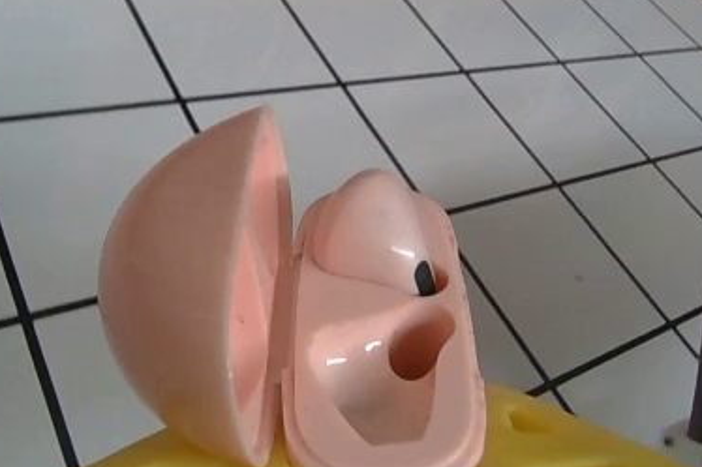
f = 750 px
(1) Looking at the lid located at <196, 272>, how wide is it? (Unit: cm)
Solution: Approximately 2.0 centimetres
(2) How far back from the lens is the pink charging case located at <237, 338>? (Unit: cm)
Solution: Approximately 6.5 centimetres
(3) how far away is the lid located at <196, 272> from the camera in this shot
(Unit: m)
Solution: Approximately 0.067 metres
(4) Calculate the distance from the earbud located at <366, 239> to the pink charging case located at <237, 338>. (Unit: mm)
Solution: Approximately 24 millimetres
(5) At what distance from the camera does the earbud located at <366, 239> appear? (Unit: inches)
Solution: Approximately 3.3 inches
